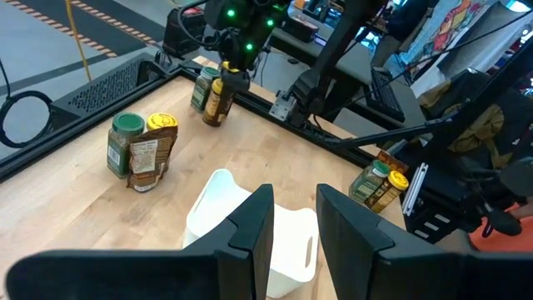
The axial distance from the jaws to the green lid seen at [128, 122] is 0.304m.
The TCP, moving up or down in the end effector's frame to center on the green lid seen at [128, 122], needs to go 0.041m down.
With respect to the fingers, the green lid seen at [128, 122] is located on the left.
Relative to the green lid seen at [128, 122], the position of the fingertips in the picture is lower.
